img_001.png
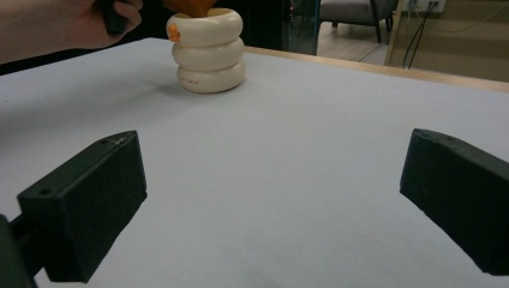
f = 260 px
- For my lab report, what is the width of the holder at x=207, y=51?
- It measures about 9.6 cm.
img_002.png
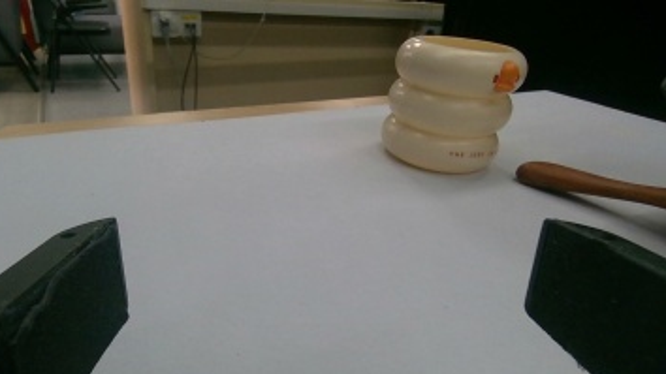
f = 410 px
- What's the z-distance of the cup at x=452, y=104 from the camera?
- 32.1 cm, roughly.
